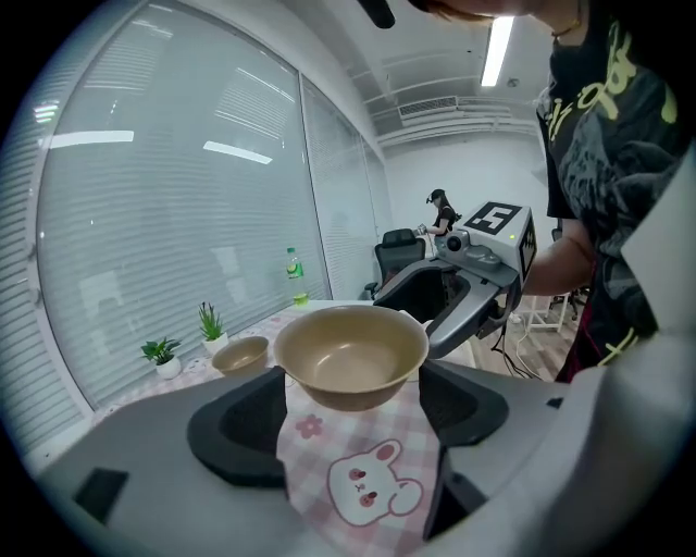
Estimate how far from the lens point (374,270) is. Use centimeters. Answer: ~178.7 cm
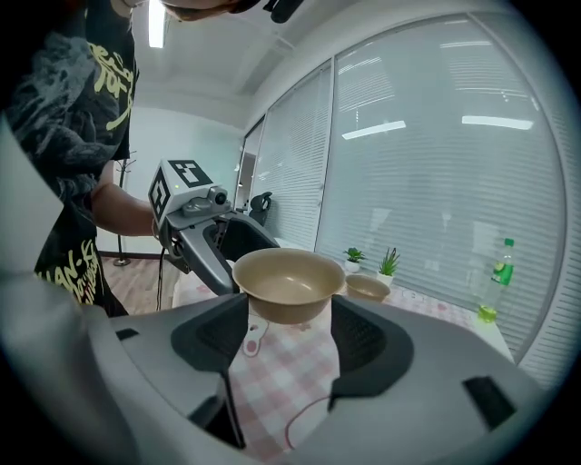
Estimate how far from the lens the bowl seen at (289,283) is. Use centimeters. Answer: ~13.8 cm
